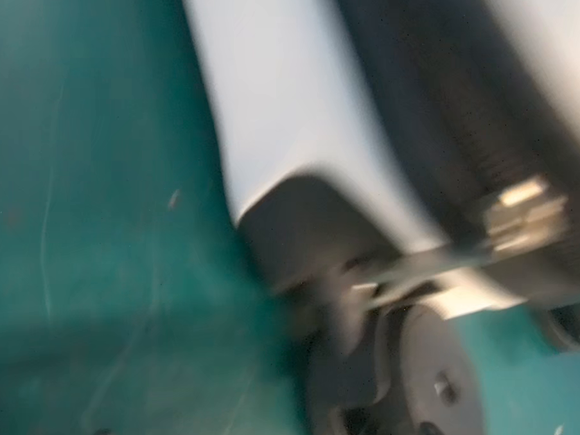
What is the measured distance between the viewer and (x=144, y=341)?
138mm

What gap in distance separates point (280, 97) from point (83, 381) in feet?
0.314

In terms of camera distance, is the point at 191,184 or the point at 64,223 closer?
the point at 64,223

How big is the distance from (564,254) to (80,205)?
0.134 m

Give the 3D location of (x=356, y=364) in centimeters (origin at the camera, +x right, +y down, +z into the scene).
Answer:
(2.1, 4.4, 14.8)

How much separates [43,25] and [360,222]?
131 mm

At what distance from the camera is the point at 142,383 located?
5.27 inches

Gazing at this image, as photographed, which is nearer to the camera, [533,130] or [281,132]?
[533,130]

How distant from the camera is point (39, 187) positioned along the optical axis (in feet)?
0.431

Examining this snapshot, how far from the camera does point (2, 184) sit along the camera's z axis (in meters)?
0.126

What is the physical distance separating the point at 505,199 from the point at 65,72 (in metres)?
0.145

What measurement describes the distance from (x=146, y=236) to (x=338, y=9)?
0.305ft

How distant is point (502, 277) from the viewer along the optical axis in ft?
0.358

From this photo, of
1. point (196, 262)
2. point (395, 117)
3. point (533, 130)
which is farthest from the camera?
point (196, 262)

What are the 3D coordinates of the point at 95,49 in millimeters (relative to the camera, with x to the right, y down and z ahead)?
(-76, -61, 158)

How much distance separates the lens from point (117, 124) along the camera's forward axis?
15.5cm

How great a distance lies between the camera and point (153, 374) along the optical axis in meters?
0.137

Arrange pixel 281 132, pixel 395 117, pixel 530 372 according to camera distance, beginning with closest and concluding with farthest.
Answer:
pixel 395 117, pixel 281 132, pixel 530 372

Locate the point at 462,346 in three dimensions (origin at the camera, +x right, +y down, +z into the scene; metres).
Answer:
(0.064, 0.044, 0.170)

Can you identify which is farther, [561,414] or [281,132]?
[561,414]

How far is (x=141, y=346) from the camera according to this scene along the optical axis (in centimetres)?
13.7

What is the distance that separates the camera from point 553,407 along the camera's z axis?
26.8 centimetres
